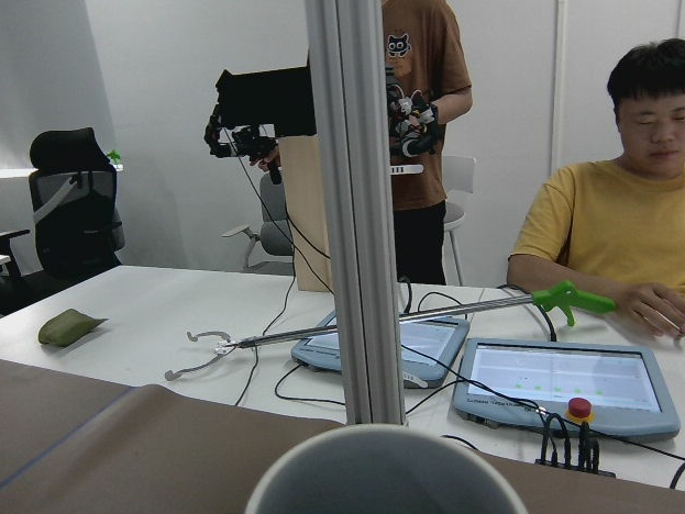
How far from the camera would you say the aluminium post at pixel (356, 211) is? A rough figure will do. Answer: 488 millimetres
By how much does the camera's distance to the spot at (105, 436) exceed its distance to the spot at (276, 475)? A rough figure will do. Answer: 495 millimetres
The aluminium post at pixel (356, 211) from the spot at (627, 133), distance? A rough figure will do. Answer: 931 millimetres
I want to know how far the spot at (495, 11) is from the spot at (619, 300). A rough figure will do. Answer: 1554 millimetres
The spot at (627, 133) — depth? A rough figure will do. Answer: 1137 millimetres
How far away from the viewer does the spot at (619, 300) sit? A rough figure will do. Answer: 974 millimetres
